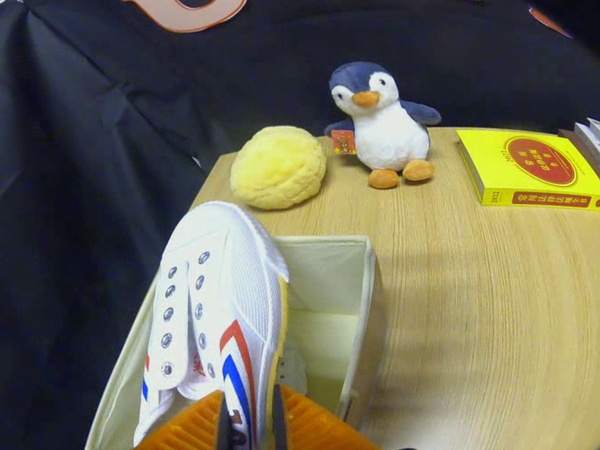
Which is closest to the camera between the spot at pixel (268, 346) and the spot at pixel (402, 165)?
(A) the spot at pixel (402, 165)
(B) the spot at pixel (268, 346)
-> (B)
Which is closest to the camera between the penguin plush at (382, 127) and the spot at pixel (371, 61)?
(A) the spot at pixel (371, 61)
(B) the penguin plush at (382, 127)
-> (B)
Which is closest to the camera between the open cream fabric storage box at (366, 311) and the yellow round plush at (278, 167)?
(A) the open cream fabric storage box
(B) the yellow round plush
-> (A)
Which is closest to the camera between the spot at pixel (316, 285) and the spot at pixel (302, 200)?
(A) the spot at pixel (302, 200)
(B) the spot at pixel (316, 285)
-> (B)
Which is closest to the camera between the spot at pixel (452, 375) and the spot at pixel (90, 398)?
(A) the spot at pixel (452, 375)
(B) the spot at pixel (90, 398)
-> (A)
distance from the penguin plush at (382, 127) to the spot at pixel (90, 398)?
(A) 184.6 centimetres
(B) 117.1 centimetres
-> (B)
